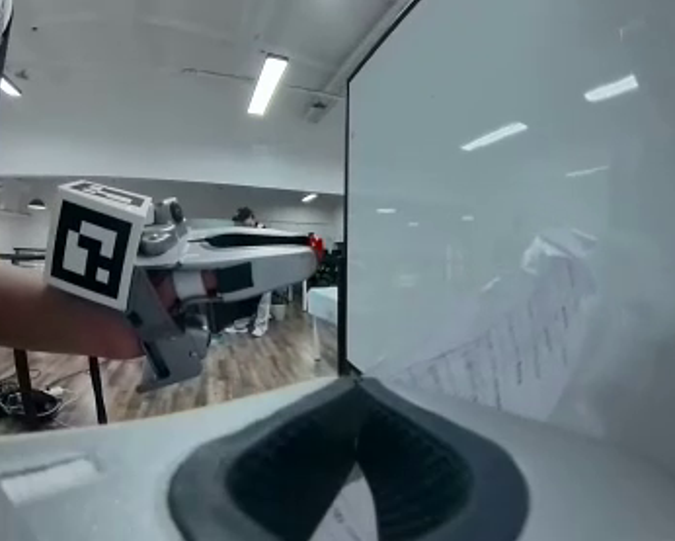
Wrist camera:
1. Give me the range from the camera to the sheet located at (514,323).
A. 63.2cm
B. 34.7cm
B
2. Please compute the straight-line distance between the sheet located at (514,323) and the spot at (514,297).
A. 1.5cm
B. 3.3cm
B
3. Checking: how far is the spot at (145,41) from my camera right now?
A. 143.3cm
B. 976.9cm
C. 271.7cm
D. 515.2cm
C
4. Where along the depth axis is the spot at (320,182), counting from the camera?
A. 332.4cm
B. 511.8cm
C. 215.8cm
B
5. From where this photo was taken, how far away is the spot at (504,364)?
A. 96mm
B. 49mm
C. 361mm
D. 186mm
C
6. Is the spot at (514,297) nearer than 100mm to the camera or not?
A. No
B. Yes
A
